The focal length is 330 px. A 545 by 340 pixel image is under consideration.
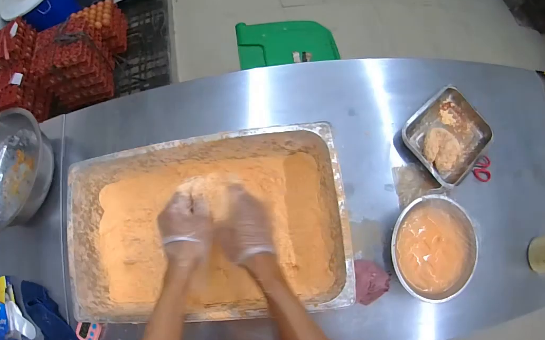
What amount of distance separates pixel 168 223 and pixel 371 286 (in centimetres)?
42.7

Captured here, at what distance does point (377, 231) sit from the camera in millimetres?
686

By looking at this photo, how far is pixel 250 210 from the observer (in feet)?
1.601

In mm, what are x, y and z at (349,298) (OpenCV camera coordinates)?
(137, 210, 512)

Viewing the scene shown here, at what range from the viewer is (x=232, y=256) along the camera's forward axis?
450 millimetres

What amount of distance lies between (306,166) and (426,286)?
1.189 feet

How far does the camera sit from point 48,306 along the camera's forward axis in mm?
631

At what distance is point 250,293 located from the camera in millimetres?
594

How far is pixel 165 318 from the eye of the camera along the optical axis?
14.89 inches

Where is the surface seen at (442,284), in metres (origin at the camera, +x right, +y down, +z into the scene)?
(0.372, 0.218, 0.592)

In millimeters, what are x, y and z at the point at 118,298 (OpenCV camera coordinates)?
(-340, 284, 625)

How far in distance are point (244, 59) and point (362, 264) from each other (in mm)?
873

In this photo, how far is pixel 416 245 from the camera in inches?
24.26

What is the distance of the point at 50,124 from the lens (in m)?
0.778

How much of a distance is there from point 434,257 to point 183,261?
20.05 inches

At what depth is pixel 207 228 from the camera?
472 mm
